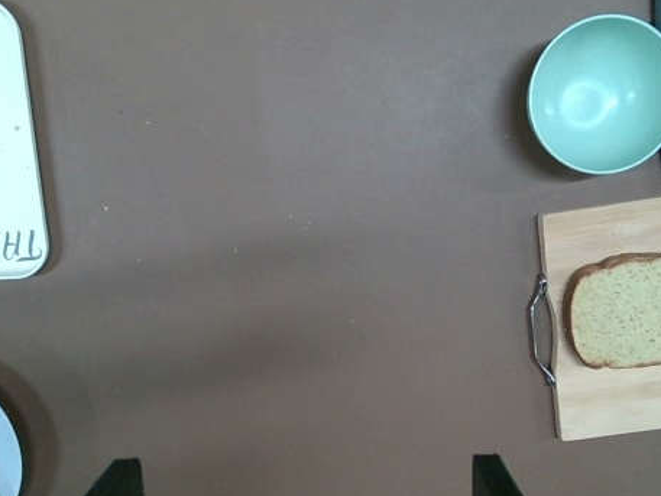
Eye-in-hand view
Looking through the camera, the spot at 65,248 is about 56.6 centimetres away.
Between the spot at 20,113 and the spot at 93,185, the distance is 9.5 centimetres.
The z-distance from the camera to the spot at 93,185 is 55.6 centimetres.
